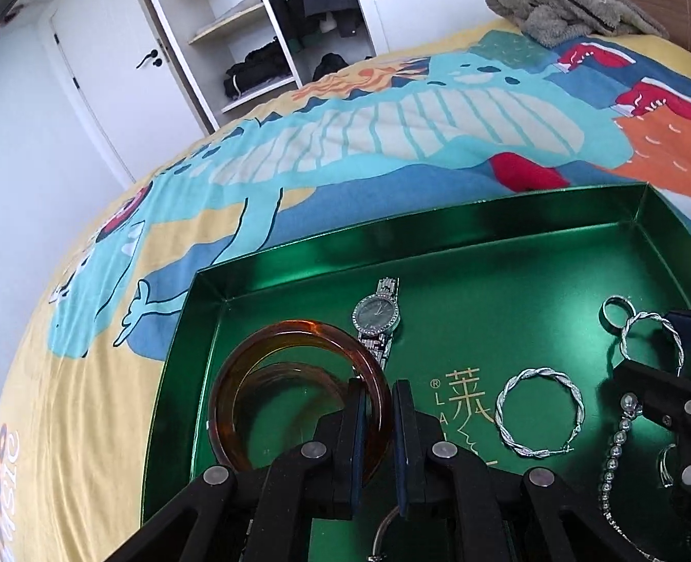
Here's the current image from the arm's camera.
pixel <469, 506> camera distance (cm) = 5.2
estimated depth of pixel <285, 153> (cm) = 35.1
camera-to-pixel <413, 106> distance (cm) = 33.0
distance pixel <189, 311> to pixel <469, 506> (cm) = 17.5
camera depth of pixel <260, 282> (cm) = 19.6
